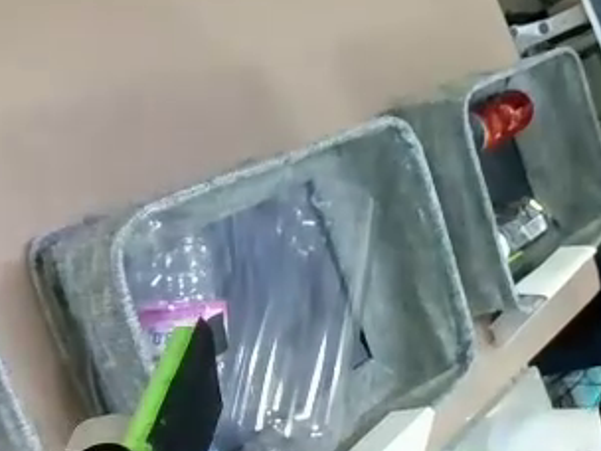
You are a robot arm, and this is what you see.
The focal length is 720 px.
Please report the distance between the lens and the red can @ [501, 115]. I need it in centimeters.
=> 71.7 cm
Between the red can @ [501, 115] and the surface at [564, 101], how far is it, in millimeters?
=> 94 mm
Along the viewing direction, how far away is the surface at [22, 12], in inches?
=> 17.8 in
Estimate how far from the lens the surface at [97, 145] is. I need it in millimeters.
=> 479 mm
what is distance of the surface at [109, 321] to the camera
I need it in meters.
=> 0.363 m
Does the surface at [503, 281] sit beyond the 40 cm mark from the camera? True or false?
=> True
